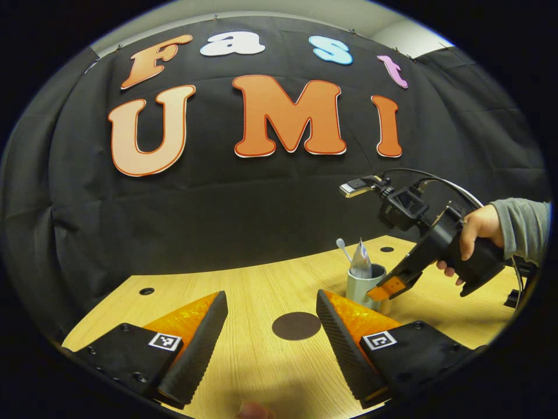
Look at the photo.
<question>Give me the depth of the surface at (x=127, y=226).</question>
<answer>45.5cm</answer>
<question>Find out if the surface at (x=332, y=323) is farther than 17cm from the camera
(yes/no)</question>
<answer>no</answer>
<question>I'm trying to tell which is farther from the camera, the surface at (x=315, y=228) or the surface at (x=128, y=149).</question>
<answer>the surface at (x=315, y=228)</answer>
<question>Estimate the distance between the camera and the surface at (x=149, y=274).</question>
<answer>51.5cm</answer>
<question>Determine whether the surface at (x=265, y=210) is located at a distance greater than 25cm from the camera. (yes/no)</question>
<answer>yes</answer>
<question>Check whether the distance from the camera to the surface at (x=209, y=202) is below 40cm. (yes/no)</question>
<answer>no</answer>
